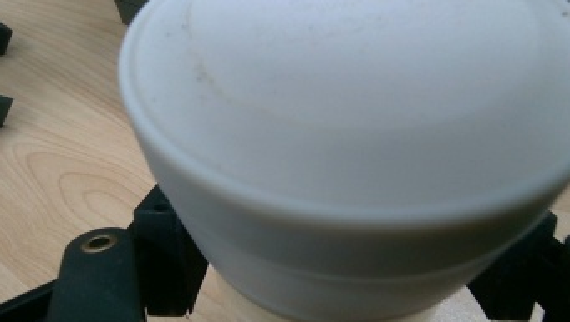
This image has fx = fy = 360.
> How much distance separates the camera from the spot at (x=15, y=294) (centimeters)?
The estimated depth of the spot at (x=15, y=294) from the camera is 14.3 cm.
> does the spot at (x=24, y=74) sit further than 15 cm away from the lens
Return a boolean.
true
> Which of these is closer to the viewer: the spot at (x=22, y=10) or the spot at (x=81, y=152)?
Of the spot at (x=22, y=10) and the spot at (x=81, y=152), the lower depth value goes to the spot at (x=81, y=152).
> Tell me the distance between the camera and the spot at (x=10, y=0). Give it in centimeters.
Measured from the camera, the spot at (x=10, y=0) is 30.4 cm away.
